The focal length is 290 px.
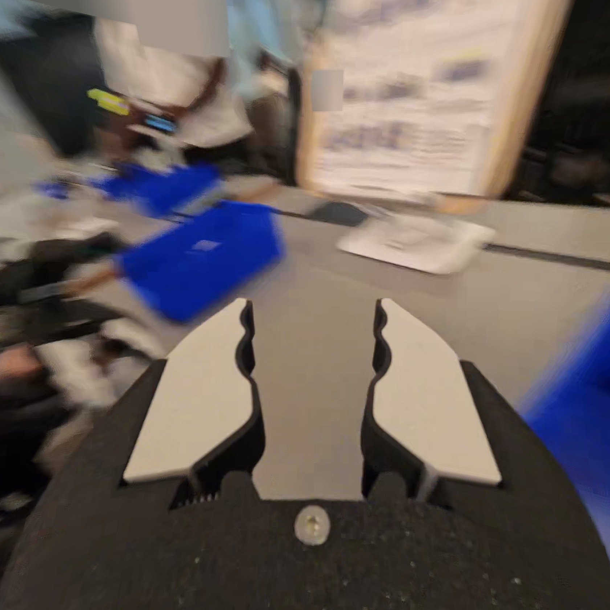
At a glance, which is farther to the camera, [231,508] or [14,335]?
[14,335]

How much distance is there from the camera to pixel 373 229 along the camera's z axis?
62.9 cm

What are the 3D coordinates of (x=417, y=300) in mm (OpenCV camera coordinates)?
(166, -4, 422)

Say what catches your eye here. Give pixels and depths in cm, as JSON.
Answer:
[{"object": "grey table", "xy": [345, 313], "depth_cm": 44.4}, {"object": "blue bin", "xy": [602, 408], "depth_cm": 24.0}]

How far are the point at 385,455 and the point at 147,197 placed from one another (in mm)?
1169

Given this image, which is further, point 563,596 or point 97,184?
point 97,184

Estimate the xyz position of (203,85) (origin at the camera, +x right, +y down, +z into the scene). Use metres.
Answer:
(-0.404, -0.874, 1.258)

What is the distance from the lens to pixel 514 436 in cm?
6.4

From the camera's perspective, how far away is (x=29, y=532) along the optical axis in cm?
5.1

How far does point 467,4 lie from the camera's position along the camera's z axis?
1.095 ft

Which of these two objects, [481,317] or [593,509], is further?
[481,317]

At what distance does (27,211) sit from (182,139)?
3495 mm

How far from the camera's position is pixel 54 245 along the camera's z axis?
1.007 feet

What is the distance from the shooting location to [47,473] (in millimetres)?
497

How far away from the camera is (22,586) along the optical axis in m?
0.045

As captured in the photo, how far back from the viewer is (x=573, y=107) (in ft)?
4.110

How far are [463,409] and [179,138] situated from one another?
1.581 m

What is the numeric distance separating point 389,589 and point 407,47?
0.517 m
